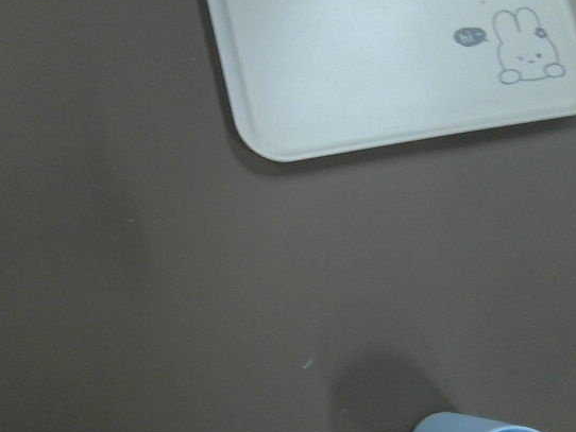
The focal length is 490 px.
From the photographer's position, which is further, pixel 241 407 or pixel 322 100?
pixel 322 100

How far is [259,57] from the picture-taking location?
14.53 inches

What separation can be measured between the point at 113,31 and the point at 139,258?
0.548 feet

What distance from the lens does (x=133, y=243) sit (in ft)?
1.09

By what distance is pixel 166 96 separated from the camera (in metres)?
0.35

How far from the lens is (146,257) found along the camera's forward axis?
0.33 m

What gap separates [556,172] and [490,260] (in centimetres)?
9.3

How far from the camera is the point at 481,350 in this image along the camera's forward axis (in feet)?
1.18

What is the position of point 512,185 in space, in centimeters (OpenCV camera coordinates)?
(17.3, -2.4, 38.7)

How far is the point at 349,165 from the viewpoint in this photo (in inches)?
14.49

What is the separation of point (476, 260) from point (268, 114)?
0.19m

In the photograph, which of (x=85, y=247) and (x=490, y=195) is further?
(x=490, y=195)

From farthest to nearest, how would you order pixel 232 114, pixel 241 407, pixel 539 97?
pixel 539 97, pixel 232 114, pixel 241 407

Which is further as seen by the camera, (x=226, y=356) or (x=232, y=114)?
(x=232, y=114)

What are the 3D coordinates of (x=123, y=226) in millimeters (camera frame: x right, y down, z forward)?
(-112, 7, 334)

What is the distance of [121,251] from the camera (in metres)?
0.33

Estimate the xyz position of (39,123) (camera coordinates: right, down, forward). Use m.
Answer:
(-0.171, -0.064, 0.336)

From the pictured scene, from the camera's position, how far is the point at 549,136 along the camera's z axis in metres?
0.40

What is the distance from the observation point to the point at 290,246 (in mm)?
351

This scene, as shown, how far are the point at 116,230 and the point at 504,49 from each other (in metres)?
0.33

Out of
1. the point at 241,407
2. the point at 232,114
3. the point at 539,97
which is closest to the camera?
the point at 241,407

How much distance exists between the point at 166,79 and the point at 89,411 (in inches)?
9.15

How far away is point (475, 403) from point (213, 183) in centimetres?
24.3
